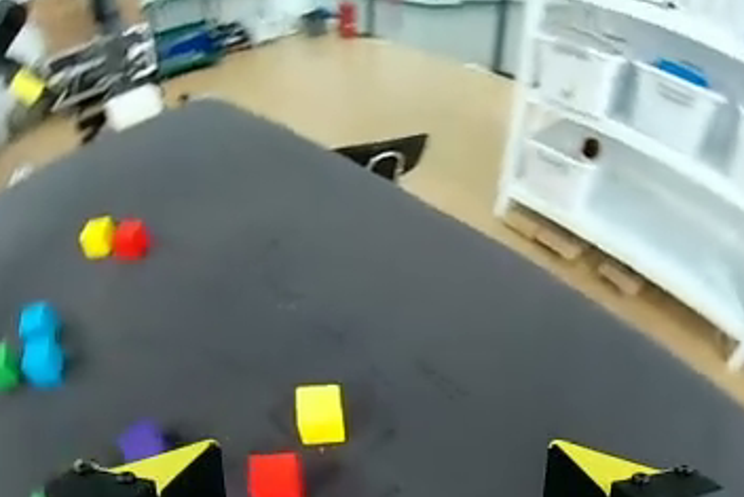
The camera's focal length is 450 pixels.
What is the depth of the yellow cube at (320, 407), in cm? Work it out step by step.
Real span: about 4.0 cm
Opposite edges: (320, 385), (320, 443)
Apparent span = 443 - 385 = 58 px
Distance from the camera = focal length * real span / apparent span = 450 * 4.0 / 58 = 31.0 cm
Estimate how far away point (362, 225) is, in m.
0.484
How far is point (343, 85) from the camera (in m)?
3.017
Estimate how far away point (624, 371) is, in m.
0.354
